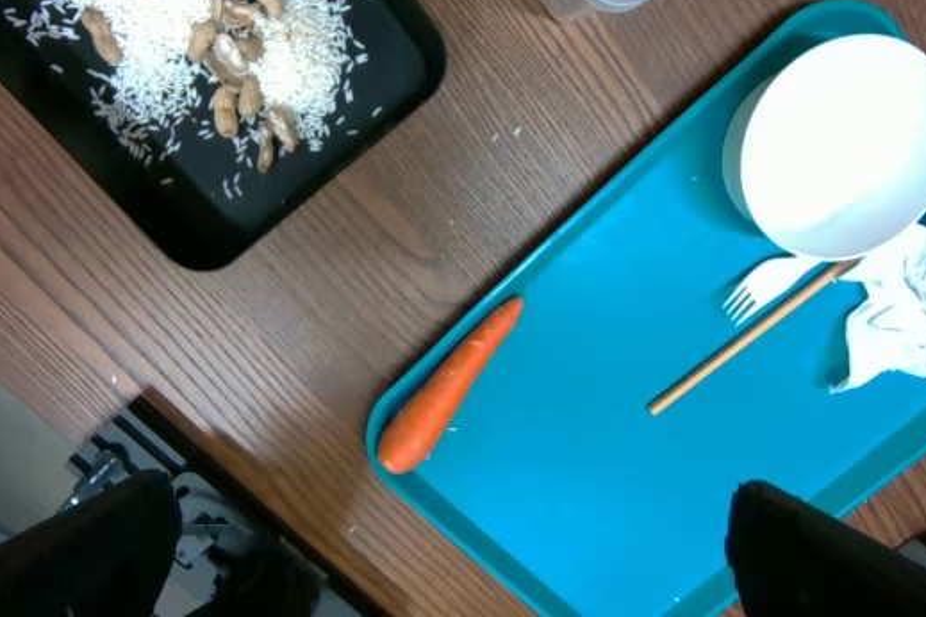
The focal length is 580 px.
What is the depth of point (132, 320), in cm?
35.5
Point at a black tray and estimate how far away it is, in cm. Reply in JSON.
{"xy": [206, 225], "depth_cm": 34.3}
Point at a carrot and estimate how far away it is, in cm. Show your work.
Position in the image: (407, 441)
Edges: (387, 467), (516, 296)
Apparent span = √((516 - 387)² + (467 - 296)²) = 214 px
True span ≈ 13.4 cm
Depth = focal length × true span / apparent span = 580 × 13.4 / 214 = 36.3 cm
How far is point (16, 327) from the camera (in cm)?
35.2
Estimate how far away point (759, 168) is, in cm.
35.0
